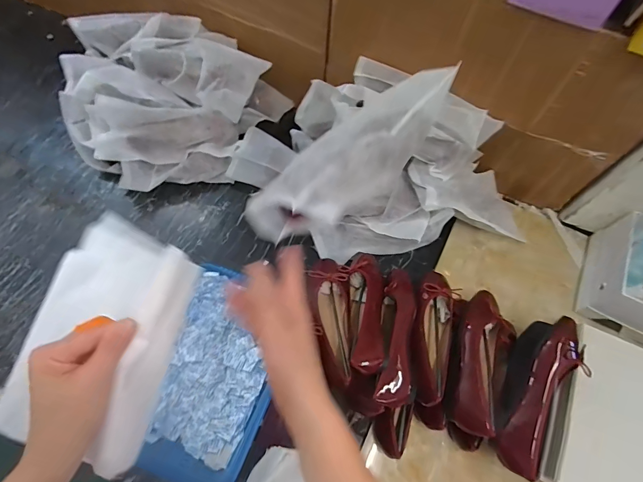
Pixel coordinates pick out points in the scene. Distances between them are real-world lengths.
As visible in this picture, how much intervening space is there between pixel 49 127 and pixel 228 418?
0.868 m

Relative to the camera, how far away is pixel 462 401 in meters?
0.582

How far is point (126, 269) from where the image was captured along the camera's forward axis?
43.0 cm

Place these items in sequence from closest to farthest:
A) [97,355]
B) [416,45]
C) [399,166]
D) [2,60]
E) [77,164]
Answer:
[97,355]
[399,166]
[416,45]
[77,164]
[2,60]

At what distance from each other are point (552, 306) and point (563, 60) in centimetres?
47.0

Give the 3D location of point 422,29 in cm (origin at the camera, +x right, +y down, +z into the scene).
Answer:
(18.0, -37.8, 62.6)

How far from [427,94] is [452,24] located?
0.883 feet

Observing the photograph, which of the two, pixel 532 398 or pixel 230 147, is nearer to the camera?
pixel 532 398

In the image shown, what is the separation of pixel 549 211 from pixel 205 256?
81.2 cm

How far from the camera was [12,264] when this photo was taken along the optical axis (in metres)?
0.748

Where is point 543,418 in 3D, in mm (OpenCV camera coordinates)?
(329, 263, 518)

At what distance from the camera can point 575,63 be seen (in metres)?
0.564

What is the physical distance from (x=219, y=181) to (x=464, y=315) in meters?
0.623

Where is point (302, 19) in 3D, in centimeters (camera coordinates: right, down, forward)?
(-4.6, -52.1, 82.2)

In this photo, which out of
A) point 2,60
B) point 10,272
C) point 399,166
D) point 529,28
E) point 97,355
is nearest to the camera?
point 97,355

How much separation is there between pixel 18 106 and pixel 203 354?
888 millimetres

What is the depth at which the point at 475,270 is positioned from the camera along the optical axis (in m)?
0.750

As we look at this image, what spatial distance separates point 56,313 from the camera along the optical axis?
0.395 metres

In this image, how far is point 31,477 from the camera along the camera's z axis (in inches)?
10.45

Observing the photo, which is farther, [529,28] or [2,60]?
[2,60]

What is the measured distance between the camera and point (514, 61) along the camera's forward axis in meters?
0.608

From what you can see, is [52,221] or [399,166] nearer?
[399,166]

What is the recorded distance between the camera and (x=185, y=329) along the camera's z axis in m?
0.658
